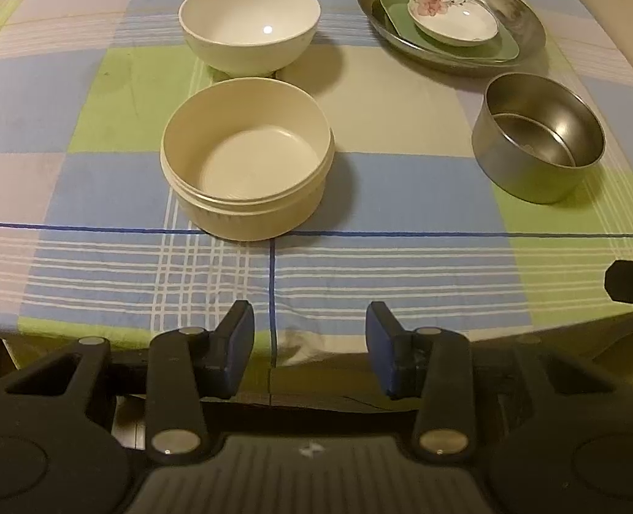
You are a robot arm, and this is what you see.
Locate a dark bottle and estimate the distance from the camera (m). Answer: Not in frame
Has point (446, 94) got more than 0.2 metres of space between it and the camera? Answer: Yes
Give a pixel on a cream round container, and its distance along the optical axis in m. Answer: (248, 165), 0.34 metres
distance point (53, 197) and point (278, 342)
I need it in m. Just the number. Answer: 0.21
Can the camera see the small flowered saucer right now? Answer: Yes
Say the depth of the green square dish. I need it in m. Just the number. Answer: 0.44
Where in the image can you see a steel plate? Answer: (521, 11)
